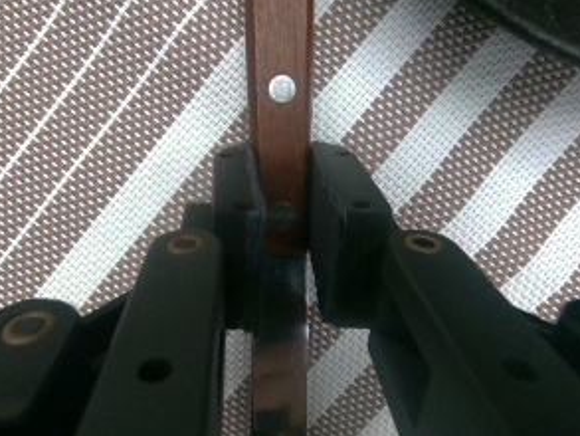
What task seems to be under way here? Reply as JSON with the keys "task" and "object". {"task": "gripping or picking up a utensil", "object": "utensil with a brown wooden handle"}
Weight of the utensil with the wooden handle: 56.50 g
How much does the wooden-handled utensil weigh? 56.50 g
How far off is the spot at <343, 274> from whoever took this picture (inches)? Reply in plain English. I'd say 3.1 in.
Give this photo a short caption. Gripper holding a riveted wooden handle
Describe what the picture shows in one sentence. Two black gripper fingers close around a utensil with a brown wooden handle and a shiny metal part, above a brown and white striped woven surface, with part of a dark object at the top right.
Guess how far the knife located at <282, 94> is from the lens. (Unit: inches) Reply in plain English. That's 3.5 in.
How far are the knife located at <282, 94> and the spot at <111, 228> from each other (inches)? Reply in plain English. Around 2.1 in, point to point.
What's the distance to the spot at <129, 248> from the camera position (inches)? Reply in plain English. Looks like 4.1 in.
